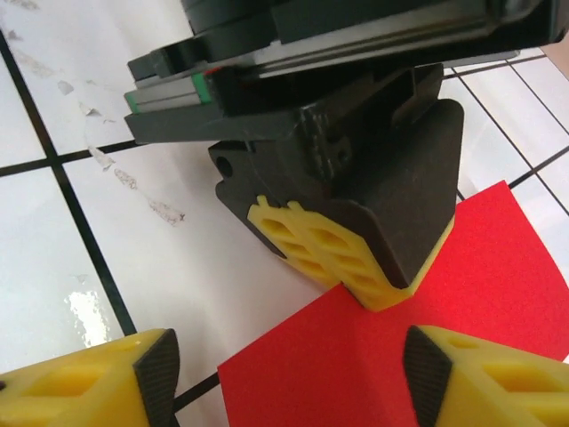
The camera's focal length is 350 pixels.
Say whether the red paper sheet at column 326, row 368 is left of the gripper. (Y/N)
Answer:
N
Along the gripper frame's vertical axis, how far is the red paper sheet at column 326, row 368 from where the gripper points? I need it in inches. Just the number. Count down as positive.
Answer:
1.1
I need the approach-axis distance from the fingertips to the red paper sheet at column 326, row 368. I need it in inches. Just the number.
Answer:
0.6
